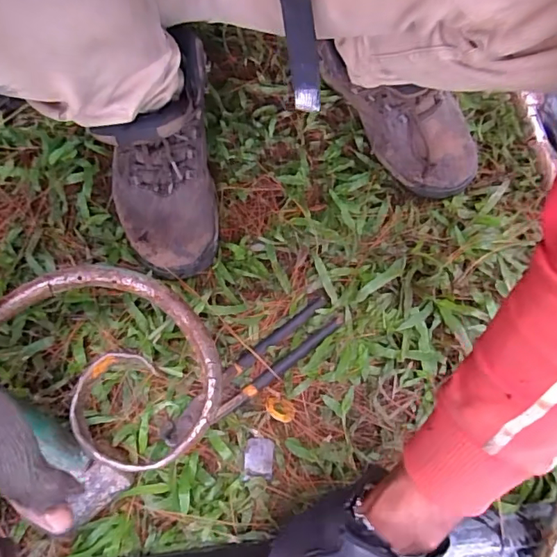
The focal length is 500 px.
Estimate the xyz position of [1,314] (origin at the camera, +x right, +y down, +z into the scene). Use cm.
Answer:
(-24.6, 3.2, 44.2)

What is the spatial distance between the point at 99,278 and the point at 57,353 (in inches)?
4.64

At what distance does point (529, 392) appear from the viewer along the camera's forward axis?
263 mm

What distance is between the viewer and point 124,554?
0.466m

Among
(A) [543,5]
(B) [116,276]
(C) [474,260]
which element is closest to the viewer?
(A) [543,5]

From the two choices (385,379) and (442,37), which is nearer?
(442,37)

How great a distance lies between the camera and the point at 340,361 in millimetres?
519

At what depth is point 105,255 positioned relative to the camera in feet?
1.821

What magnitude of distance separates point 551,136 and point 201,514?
524mm

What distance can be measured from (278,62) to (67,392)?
0.461 metres

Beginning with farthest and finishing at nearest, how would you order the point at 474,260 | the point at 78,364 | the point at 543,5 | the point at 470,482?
the point at 474,260
the point at 78,364
the point at 470,482
the point at 543,5

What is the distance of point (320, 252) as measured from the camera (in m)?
0.566

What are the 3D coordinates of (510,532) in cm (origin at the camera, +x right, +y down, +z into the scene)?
(20.7, 22.7, 44.4)

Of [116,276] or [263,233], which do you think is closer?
[116,276]

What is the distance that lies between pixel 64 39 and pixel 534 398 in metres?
0.326

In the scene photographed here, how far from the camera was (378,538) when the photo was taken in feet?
0.998

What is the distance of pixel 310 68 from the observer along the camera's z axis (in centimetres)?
40.5

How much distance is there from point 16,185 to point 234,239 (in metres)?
0.254

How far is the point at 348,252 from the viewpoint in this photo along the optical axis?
0.564 m

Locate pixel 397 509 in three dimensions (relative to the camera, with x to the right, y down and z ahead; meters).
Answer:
(0.073, 0.142, 0.306)

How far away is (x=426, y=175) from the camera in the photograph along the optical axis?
557 mm

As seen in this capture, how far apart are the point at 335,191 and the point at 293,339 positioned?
0.183 m

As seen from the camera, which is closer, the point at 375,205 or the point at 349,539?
the point at 349,539
